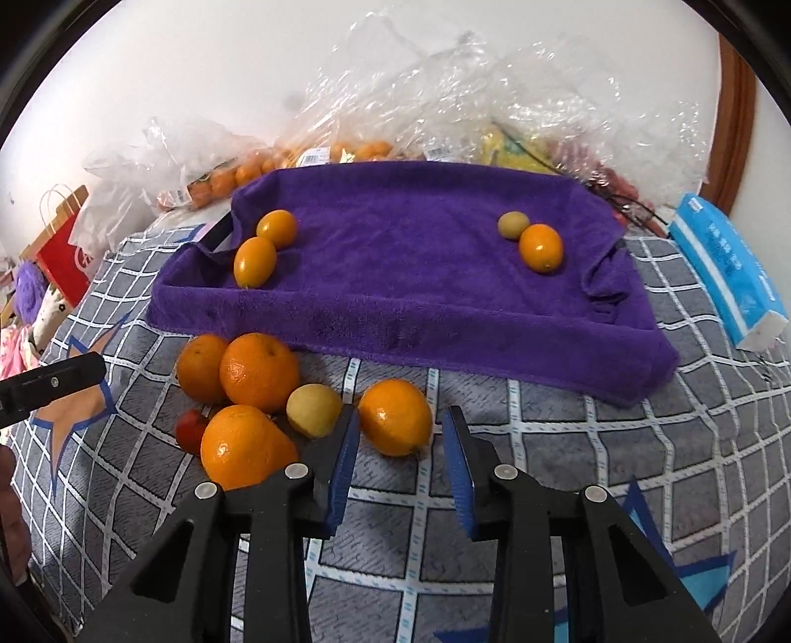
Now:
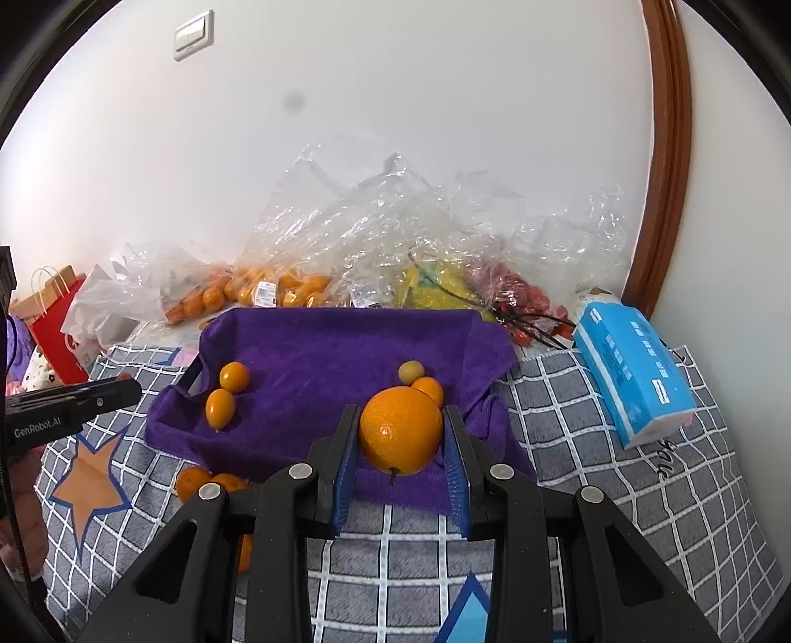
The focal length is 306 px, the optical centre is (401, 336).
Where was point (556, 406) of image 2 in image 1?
[669, 289]
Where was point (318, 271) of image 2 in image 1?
[379, 135]
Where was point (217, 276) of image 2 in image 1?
[254, 153]
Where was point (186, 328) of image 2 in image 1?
[214, 206]
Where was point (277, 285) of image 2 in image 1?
[329, 149]
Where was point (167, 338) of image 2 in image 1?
[189, 219]
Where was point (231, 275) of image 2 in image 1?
[269, 152]
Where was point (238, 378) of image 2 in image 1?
[282, 228]
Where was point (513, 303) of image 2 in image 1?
[605, 184]
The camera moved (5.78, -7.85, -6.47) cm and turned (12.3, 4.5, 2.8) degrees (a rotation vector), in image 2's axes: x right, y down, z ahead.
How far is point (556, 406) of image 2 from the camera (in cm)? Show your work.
Match in image 1: (669, 289)
Lens distortion: too large to triangulate
Estimated depth ≈ 27.0 cm
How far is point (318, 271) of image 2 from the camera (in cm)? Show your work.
Match in image 1: (379, 135)
Lens distortion: too large to triangulate
Estimated depth ≈ 42.7 cm
